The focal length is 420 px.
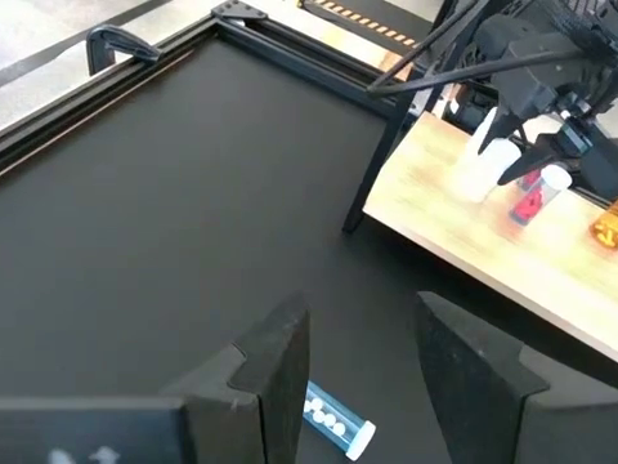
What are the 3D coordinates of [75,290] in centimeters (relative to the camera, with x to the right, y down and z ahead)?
(-17.4, 4.4, 31.7)

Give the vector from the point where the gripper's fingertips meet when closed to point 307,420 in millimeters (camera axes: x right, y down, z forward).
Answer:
(-16, 114, 187)

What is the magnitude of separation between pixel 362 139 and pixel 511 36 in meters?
0.21

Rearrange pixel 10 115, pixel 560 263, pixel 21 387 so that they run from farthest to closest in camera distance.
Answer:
pixel 10 115
pixel 560 263
pixel 21 387

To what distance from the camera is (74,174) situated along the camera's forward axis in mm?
381

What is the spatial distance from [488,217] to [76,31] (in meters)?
2.13

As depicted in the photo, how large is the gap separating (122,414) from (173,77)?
52.3 cm

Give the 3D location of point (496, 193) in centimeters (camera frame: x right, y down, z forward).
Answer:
(20.0, -4.1, 43.6)

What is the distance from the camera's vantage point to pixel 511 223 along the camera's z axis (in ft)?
1.36

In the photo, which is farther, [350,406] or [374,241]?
[374,241]

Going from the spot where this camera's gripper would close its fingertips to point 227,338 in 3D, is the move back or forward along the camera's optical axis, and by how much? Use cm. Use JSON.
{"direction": "forward", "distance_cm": 21.2}

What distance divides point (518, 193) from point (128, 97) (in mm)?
439

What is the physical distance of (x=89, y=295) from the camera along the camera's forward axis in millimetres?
317

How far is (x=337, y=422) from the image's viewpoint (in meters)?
0.28

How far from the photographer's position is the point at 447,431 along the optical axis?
0.08 meters

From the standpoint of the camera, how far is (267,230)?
0.39 m

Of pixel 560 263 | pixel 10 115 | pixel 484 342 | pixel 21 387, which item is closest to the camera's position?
pixel 484 342

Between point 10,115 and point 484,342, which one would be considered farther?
point 10,115

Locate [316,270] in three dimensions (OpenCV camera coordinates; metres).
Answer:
(0.007, 0.034, 0.378)

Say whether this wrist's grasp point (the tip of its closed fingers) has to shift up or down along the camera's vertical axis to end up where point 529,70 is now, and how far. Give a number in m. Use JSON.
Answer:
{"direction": "up", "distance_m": 0.133}

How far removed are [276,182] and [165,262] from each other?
5.59 inches

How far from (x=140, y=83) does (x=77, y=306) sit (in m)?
0.28

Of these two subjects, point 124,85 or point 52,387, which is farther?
point 124,85

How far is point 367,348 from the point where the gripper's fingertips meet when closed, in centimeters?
24.7

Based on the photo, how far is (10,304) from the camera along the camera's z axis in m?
0.30

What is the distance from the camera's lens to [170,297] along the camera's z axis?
1.087ft

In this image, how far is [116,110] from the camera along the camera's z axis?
17.48 inches
